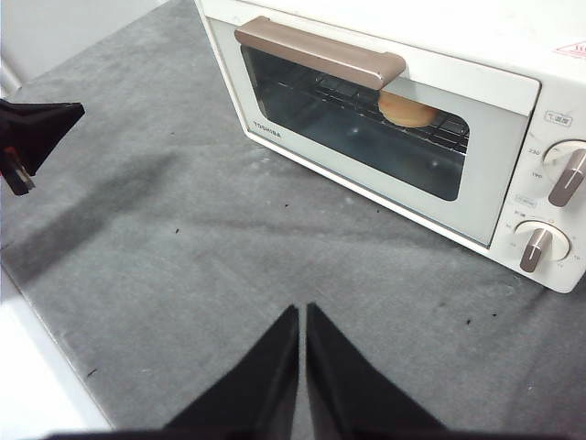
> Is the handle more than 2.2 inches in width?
no
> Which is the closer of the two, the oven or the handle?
the handle
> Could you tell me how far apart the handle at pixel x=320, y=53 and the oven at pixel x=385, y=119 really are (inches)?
~3.7 inches
